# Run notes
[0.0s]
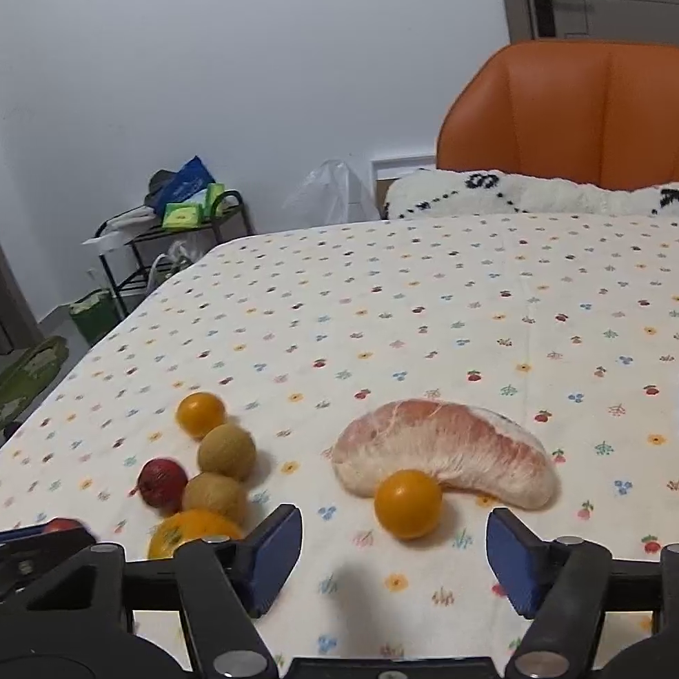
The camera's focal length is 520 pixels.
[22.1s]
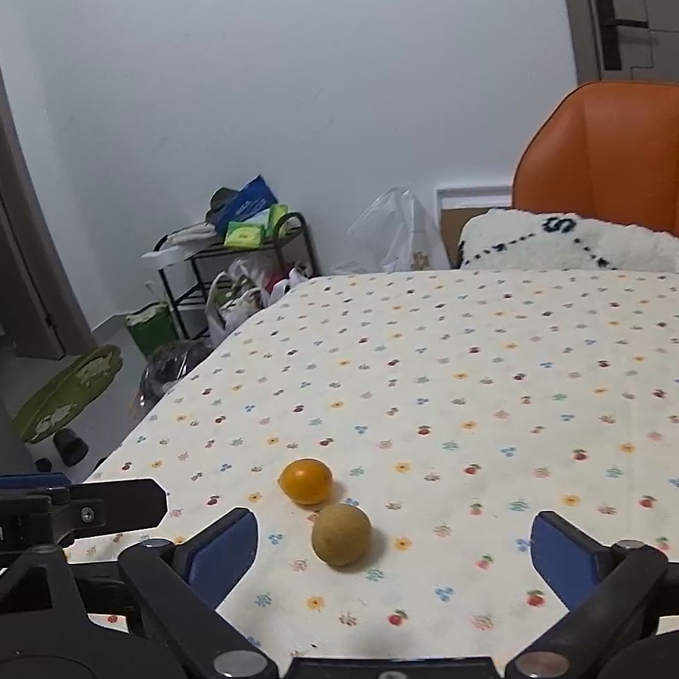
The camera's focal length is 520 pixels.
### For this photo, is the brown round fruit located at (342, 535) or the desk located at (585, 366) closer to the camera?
The brown round fruit.

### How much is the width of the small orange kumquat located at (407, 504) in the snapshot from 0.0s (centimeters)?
About 2.5 cm across.

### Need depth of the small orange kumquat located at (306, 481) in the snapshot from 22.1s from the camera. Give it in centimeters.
It's 24.7 cm away.

